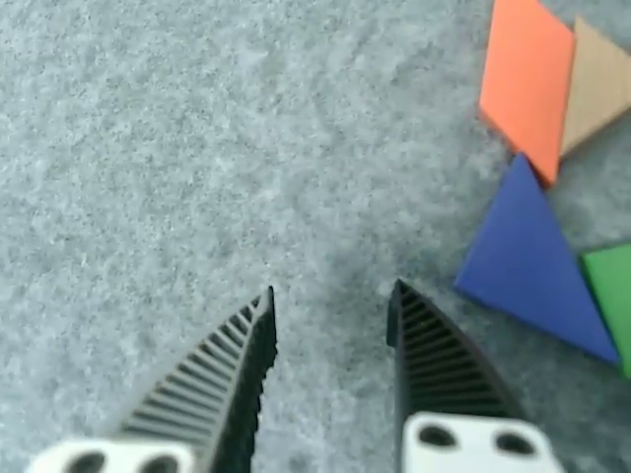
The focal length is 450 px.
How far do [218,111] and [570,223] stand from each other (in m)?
0.130

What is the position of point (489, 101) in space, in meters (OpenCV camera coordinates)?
(0.059, -0.042, 0.145)

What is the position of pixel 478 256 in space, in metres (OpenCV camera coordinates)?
(0.050, 0.007, 0.130)

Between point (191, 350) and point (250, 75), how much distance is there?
0.115 meters

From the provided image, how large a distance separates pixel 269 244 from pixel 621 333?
10.8 cm

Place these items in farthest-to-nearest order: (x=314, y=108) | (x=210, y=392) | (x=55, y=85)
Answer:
(x=55, y=85) → (x=314, y=108) → (x=210, y=392)

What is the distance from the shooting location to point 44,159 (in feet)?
0.674

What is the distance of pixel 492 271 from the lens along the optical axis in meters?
0.128

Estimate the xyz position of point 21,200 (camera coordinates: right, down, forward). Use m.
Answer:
(-0.129, -0.015, 0.204)

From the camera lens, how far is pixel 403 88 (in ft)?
0.516

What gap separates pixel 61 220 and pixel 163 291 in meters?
0.062

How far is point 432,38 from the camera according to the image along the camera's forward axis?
157 mm

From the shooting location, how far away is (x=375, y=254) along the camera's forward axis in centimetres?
15.2

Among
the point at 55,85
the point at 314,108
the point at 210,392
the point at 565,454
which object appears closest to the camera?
the point at 210,392

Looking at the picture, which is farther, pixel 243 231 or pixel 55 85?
pixel 55 85

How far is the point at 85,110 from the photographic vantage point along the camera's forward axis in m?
0.204

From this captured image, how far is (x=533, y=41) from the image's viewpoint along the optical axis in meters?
0.144

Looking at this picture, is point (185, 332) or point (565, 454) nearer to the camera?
point (565, 454)

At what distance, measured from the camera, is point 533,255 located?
4.97 inches

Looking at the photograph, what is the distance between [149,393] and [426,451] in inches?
2.10

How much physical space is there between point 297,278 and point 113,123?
0.110m

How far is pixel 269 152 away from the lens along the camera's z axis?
0.550 feet

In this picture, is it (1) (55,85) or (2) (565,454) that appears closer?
(2) (565,454)
